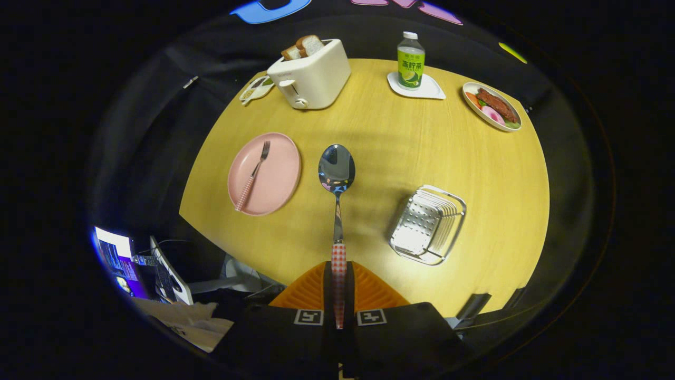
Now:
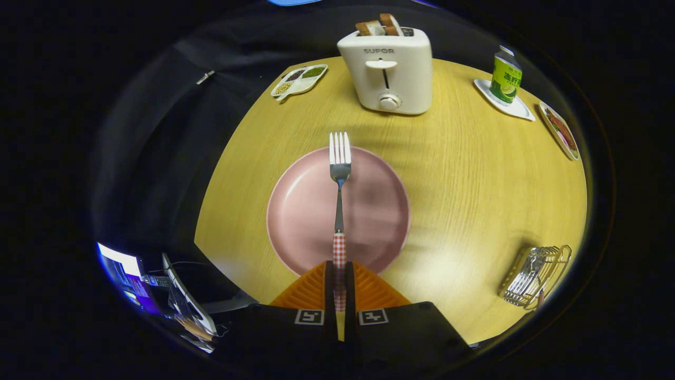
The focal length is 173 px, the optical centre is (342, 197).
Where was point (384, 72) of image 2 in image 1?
[291, 86]
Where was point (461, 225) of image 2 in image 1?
hidden
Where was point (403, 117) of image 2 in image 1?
[315, 111]
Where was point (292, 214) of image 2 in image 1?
[241, 178]
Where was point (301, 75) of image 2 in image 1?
[262, 82]
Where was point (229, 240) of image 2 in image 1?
[205, 204]
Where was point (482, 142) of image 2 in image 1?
[370, 121]
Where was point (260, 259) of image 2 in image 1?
[223, 212]
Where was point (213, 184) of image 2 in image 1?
[196, 168]
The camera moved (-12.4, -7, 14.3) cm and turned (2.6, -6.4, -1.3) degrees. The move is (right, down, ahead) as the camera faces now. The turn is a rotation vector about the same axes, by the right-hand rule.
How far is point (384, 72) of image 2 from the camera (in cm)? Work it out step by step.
Same point in image 1: (291, 86)
Lens distortion: too large to triangulate
Depth by eye ≈ 16.5 cm
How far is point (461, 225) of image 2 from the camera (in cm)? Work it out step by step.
Same point in image 1: hidden, so can't triangulate
Depth by eye ≈ 18.3 cm
